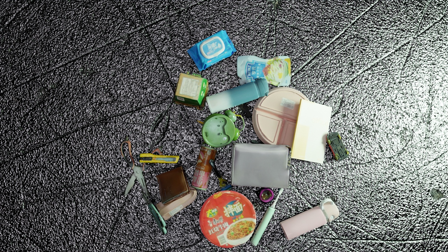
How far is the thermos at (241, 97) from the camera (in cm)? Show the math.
Edges: (208, 106), (268, 84)
True size parallel to the image plane ≈ 22.2 cm
Size in the image = sqrt((268 - 208)^2 + (106 - 84)^2) = 64 px
Focal length ≈ 320 px
Depth = focal length * true size / size in the image = 320 * 22.2 / 64 = 111.0 cm
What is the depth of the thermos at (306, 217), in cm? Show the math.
Edges: (284, 233), (336, 205)
True size parallel to the image plane ≈ 20.3 cm
Size in the image = sqrt((336 - 284)^2 + (233 - 205)^2) = 59 px
Depth = focal length * true size / size in the image = 320 * 20.3 / 59 = 110.1 cm
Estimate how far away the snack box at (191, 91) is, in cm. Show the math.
Edges: (196, 74), (188, 106)
True size parallel to the image plane ≈ 11.2 cm
Size in the image = sqrt((196 - 188)^2 + (106 - 74)^2) = 33 px
Depth = focal length * true size / size in the image = 320 * 11.2 / 33 = 108.6 cm
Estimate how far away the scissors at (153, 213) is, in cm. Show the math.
Edges: (142, 192), (166, 233)
True size parallel to the image plane ≈ 16.2 cm
Size in the image = sqrt((166 - 142)^2 + (233 - 192)^2) = 48 px
Depth = focal length * true size / size in the image = 320 * 16.2 / 48 = 108.0 cm
